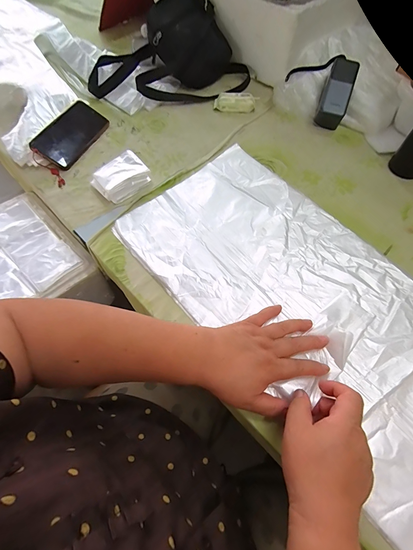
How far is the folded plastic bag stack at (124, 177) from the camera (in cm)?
50.3
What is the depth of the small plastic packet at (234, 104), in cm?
62.3
